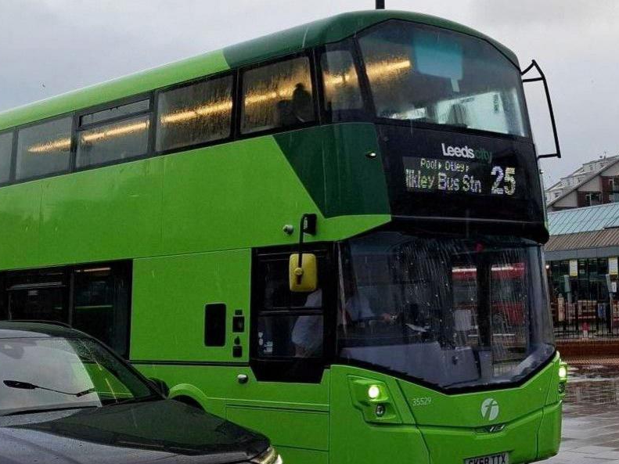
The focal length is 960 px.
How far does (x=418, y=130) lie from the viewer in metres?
8.17

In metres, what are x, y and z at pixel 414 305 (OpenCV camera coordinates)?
(0.85, 0.60, 7.77)

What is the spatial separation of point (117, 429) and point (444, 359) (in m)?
3.55

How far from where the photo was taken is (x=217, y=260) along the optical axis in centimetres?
887

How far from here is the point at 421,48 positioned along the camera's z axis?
8613 millimetres

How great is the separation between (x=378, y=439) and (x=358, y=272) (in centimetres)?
132

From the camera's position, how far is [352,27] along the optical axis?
27.0 ft

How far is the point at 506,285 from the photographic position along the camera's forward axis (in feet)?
27.8

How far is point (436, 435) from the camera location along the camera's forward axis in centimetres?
757

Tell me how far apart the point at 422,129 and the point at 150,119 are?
319 centimetres

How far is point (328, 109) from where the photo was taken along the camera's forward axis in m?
8.07

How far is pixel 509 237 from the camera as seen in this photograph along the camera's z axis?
8619 millimetres

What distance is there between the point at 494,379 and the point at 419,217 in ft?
4.99

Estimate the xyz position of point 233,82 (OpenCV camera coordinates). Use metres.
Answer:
(-0.72, -1.42, 9.18)

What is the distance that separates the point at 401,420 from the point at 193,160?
3402 mm

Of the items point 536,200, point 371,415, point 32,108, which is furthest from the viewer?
point 32,108

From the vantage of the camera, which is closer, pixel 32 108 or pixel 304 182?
pixel 304 182

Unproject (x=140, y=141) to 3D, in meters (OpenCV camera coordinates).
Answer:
(-1.76, -0.95, 10.08)

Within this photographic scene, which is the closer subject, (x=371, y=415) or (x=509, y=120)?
(x=371, y=415)

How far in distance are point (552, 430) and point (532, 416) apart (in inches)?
13.2

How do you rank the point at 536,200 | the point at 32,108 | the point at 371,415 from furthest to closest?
the point at 32,108, the point at 536,200, the point at 371,415

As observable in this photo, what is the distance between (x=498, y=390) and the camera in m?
8.01
